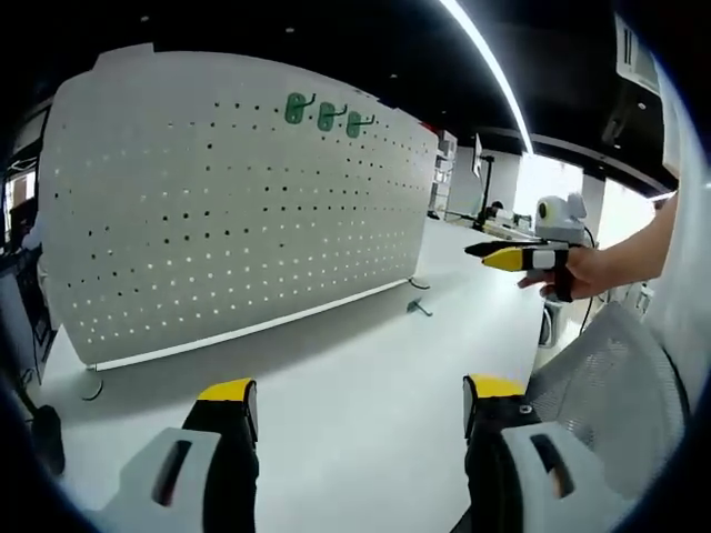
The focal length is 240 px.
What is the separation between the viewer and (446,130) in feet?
13.77

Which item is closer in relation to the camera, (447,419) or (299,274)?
(447,419)

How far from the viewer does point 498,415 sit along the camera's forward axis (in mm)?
64

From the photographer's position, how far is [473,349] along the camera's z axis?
348mm

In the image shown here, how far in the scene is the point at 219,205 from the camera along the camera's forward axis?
0.23 m

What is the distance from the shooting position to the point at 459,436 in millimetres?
193

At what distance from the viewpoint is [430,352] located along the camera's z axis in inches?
13.22

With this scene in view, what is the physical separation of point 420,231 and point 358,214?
0.727 feet

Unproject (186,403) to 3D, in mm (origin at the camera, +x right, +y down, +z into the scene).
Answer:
(-193, 148, 177)

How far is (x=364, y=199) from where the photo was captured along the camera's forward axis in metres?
0.39

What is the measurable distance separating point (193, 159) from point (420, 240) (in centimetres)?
51.0

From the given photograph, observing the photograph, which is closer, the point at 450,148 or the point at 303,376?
the point at 303,376

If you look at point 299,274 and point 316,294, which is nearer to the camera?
point 299,274

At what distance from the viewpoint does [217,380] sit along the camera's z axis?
22.5 cm

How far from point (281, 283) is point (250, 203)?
0.13 meters

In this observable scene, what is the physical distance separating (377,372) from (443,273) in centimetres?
47.3

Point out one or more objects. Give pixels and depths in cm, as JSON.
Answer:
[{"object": "white table", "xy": [367, 410], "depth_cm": 22.9}]

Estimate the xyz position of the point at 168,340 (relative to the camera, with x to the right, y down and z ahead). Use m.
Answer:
(-0.253, 0.092, 0.226)
